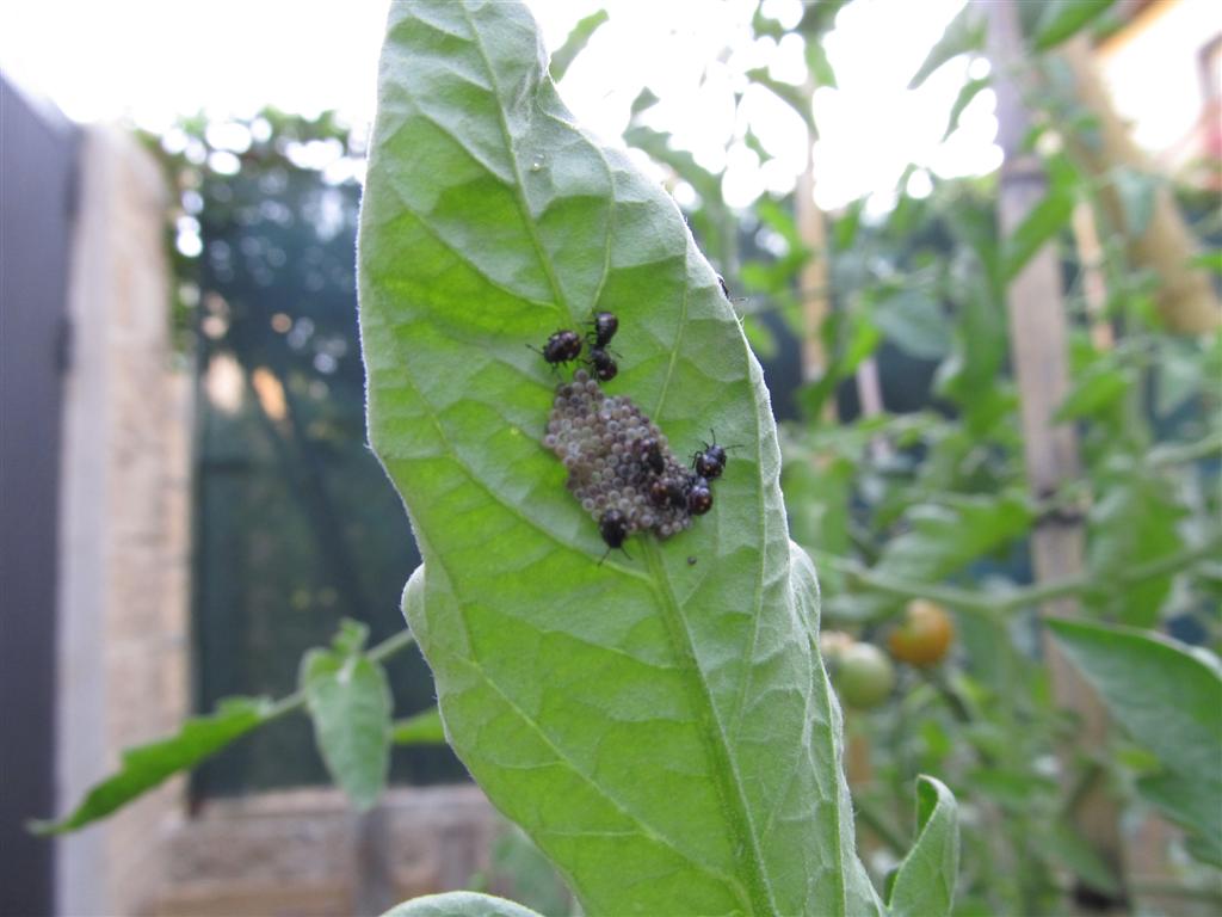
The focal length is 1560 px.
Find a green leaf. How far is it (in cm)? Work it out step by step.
Location: (165, 761)
Opposite edges: (36, 831), (267, 700)
Span in pixels = sqrt((267 - 36)^2 + (831 - 700)^2) = 266 px
Actual span ≈ 4.5 cm
Depth = focal length * actual span / span in pixels = 1560 * 4.5 / 266 = 26.4 cm
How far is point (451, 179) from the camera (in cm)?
17.2
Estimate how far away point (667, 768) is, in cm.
17.5
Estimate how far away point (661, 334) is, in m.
0.177
